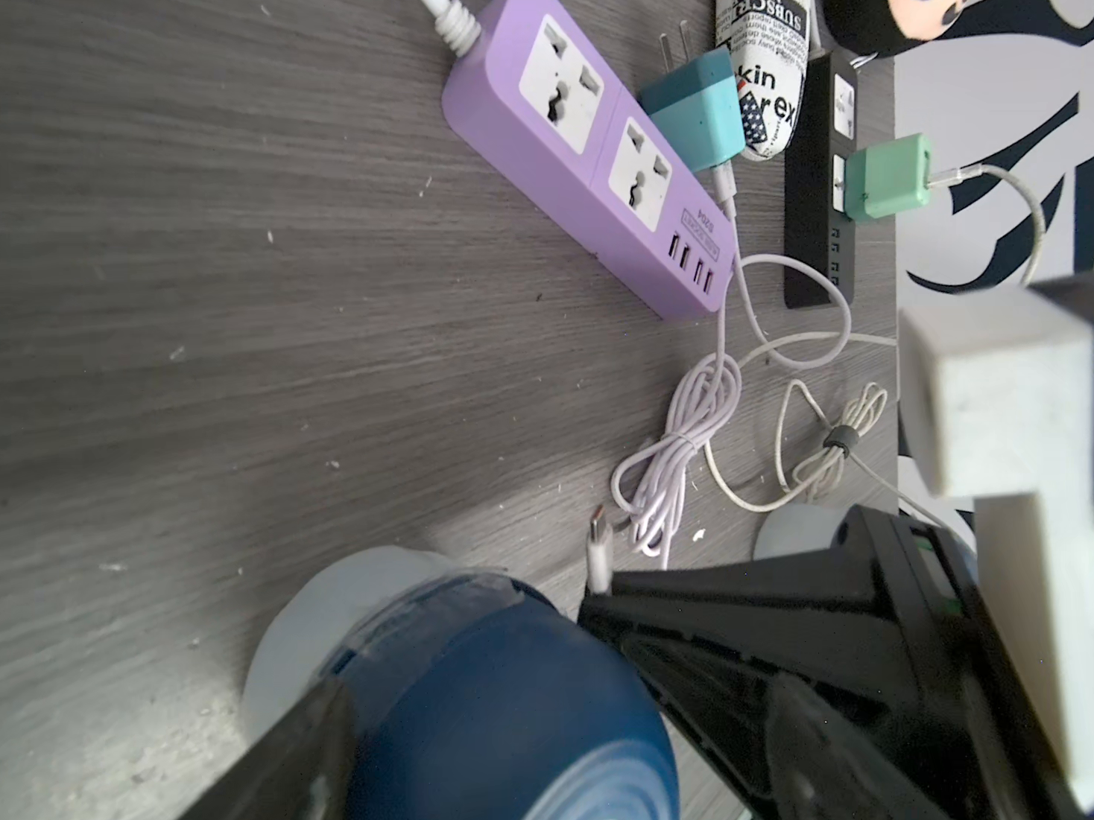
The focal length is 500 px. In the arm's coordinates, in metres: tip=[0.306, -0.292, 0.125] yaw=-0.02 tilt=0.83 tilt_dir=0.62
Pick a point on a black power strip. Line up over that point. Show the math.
Black power strip: at (821, 143)
Going straight down, the gripper lands at: (549, 709)
Offset right in the image: about 0.302 m
Offset up in the image: about 0.226 m
Image right, in the arm's axes = (cos(yaw), sin(yaw)) = (cos(-0.02), sin(-0.02)) = (1.000, -0.020)
Image up, in the arm's axes = (-sin(yaw), cos(yaw)) = (0.020, 1.000)
Move = offset right * image right + offset up * image up = 0.302 * (1.000, -0.020) + 0.226 * (0.020, 1.000) = (0.307, 0.220) m
Goal = tip + move = (0.306, -0.292) + (0.307, 0.220) = (0.613, -0.072) m
Length of the move = sqrt(0.307^2 + 0.220^2) = 0.378 m
Lined up to begin with (within 0.02 m)? 0.378 >= 0.02, so no
